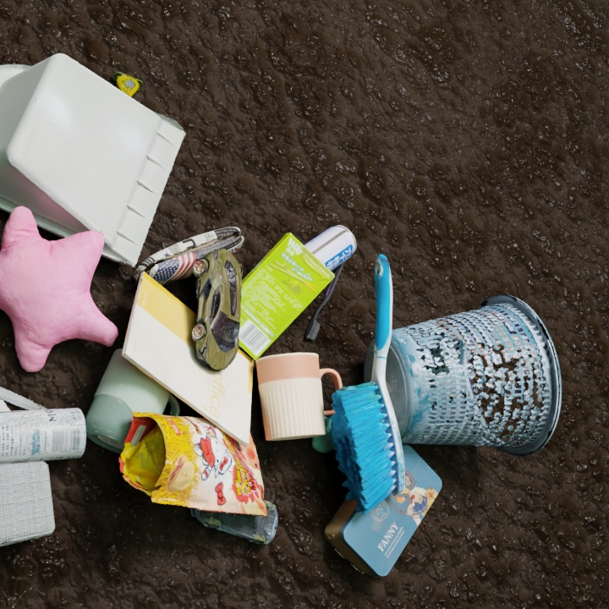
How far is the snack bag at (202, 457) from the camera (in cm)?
90.6
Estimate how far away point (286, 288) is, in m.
1.022
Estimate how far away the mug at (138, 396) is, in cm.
92.9
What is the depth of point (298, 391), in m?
0.980
